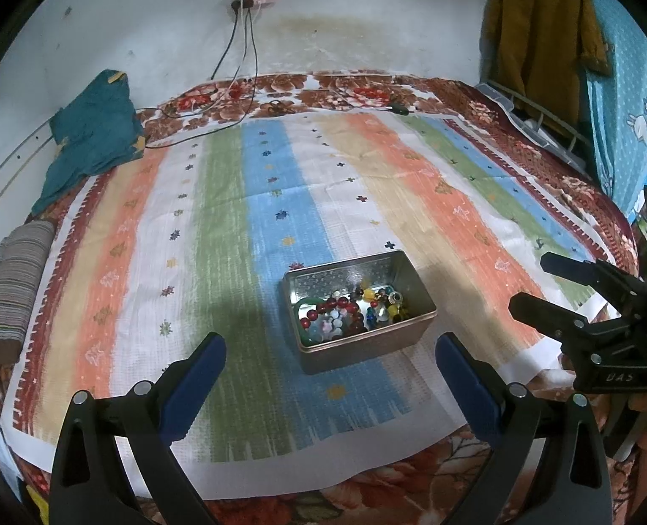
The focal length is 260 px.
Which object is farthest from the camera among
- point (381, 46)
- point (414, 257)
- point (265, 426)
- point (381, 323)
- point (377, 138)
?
point (381, 46)

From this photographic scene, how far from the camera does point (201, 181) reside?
1.613 feet

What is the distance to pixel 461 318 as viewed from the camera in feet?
0.982

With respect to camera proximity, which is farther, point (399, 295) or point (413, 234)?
point (413, 234)

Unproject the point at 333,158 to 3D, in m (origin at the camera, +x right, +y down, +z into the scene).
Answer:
(0.022, -0.233, 0.549)

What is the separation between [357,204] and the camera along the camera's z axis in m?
0.445

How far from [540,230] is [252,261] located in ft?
1.981

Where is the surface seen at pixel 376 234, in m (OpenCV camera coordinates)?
(0.083, -0.044, 0.401)

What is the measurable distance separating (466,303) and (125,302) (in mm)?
492

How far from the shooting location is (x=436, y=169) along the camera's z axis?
55.2cm

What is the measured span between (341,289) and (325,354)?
10.9cm

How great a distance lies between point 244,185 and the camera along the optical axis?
1.586ft

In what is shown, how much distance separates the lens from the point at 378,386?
0.810 feet

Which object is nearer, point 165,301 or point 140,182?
point 165,301

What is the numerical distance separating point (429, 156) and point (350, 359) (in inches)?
22.11

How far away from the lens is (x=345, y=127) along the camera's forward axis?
2.226 feet

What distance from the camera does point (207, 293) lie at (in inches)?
12.64

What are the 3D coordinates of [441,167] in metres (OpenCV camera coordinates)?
(0.289, -0.235, 0.564)

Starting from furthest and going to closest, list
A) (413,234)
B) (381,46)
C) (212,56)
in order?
(381,46)
(212,56)
(413,234)

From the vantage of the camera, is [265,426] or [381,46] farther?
[381,46]

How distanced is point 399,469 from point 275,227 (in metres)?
0.368

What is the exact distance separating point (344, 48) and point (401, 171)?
0.772 meters

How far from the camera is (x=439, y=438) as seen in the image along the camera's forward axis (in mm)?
181
